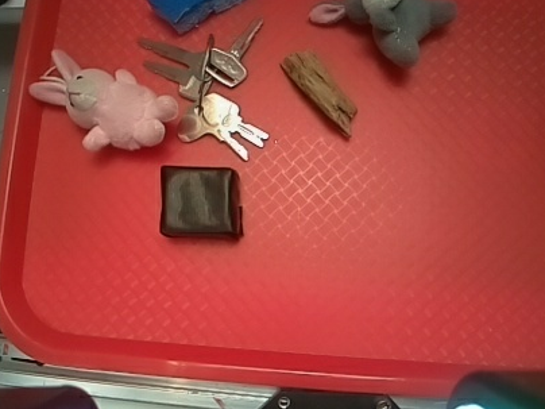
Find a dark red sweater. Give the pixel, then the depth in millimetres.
Can't see any dark red sweater.

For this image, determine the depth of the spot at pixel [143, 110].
About 270 mm.

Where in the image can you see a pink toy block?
No pink toy block visible.

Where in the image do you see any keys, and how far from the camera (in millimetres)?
[205, 92], 300 mm

